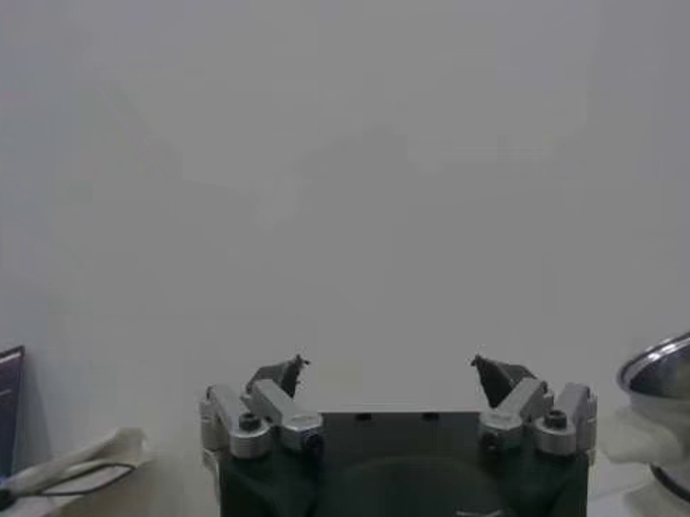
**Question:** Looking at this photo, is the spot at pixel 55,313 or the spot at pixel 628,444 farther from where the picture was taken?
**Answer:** The spot at pixel 55,313

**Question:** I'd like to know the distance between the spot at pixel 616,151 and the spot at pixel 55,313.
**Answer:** 34.3 in

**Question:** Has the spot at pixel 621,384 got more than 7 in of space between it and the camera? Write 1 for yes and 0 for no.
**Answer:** 1

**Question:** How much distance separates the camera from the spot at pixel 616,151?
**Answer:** 24.4 in

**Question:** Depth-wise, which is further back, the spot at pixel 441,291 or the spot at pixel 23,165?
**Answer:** The spot at pixel 23,165

